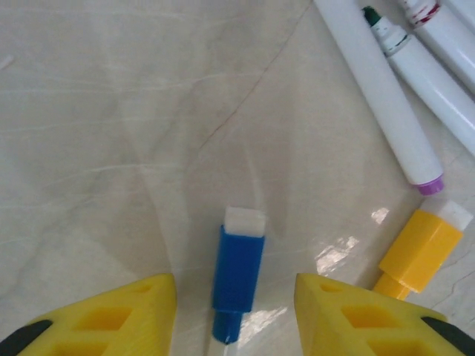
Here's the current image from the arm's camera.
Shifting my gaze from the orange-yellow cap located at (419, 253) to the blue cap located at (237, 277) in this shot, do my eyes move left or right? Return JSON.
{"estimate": "left"}
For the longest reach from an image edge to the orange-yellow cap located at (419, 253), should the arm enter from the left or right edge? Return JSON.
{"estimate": "left"}
